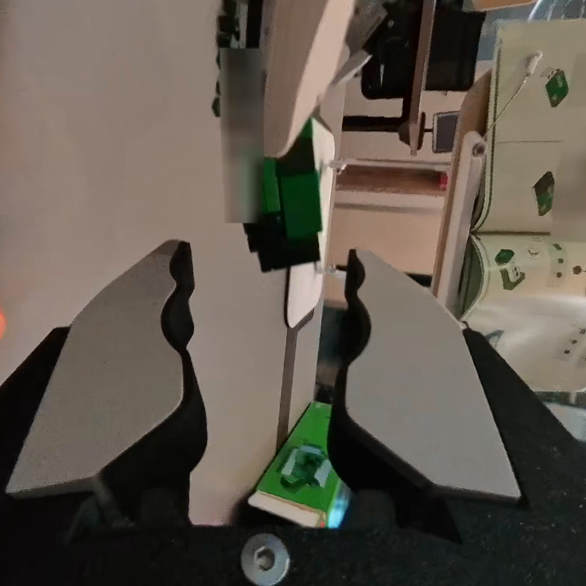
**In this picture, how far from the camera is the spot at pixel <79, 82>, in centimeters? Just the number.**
14.0

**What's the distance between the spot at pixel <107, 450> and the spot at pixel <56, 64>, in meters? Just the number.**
0.131

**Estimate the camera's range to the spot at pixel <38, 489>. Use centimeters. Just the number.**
5.9

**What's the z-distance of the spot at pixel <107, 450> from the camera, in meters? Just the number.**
0.065

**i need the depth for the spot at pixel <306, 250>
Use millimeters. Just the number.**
108

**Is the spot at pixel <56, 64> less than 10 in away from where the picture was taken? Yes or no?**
Yes

